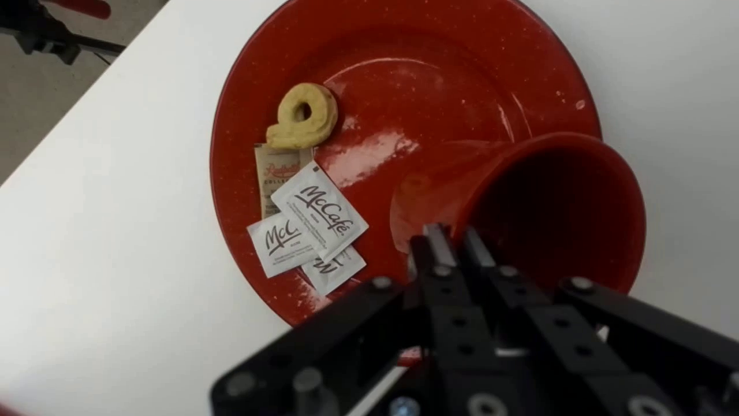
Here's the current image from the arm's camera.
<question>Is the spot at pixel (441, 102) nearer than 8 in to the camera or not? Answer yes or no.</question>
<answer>no</answer>
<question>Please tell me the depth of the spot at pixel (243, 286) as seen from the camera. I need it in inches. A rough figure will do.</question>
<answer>Looks like 14 in.</answer>
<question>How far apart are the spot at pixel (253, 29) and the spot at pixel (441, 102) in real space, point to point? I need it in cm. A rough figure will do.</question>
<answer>approx 15 cm</answer>
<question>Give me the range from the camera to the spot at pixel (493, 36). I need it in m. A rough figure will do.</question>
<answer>0.25 m or so.</answer>
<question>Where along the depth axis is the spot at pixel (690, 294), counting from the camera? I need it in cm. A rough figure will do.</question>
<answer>26 cm, roughly.</answer>
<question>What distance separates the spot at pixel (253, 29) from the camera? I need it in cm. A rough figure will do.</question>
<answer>Around 31 cm.</answer>
